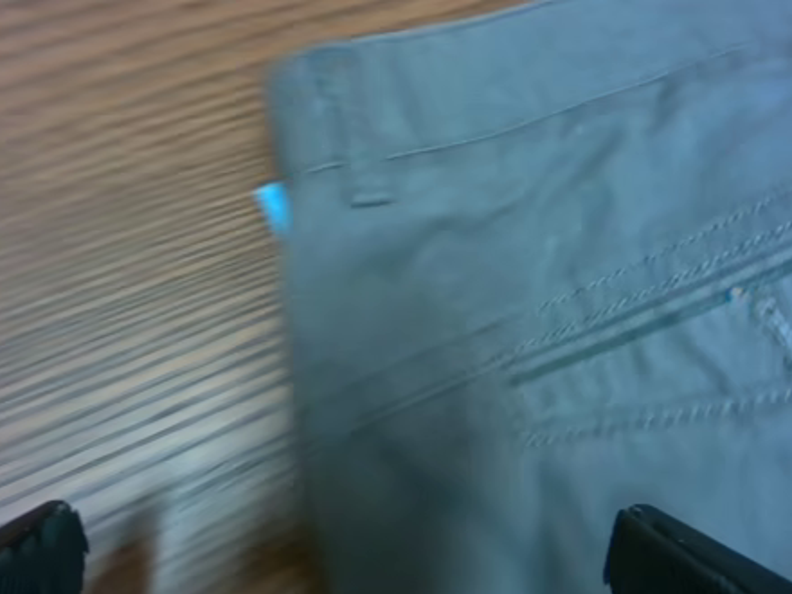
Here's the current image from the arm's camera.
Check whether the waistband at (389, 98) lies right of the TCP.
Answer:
yes
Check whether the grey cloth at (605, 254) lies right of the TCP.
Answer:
yes
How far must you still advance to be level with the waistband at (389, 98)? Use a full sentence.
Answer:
The waistband at (389, 98) lies ahead of the gripper tips, along the gripper axis, by 5 in.
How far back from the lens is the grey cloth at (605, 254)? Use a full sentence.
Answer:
The distance from the camera to the grey cloth at (605, 254) is 7 in.
